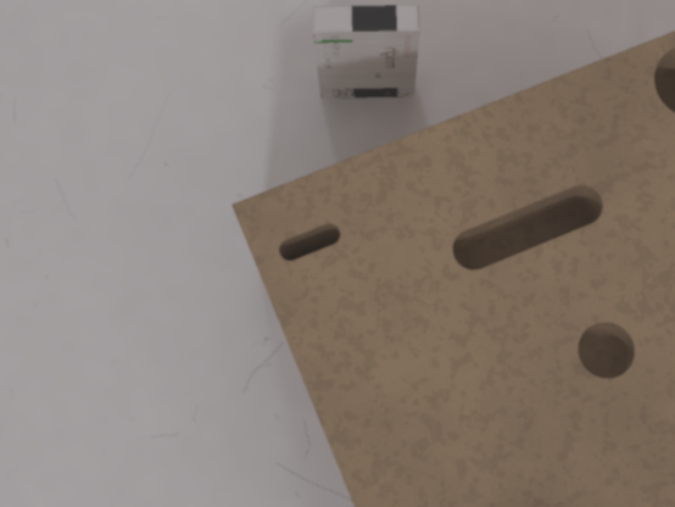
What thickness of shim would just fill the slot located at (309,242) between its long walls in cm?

0.6 centimetres

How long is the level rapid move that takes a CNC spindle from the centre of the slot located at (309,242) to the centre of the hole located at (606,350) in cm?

8.9 centimetres

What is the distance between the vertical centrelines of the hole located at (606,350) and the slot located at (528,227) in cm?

4.1 centimetres

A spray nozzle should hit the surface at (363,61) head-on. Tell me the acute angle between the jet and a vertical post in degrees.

90 deg

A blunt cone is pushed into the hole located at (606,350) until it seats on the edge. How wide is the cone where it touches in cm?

1.6 centimetres

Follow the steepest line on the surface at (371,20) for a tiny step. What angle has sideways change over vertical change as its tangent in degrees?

90 deg

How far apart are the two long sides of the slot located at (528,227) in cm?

1.2 centimetres

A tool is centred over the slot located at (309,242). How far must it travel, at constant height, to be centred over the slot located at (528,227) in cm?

6.2 centimetres

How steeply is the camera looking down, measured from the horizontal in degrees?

76 deg

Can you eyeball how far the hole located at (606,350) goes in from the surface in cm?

1.2 centimetres

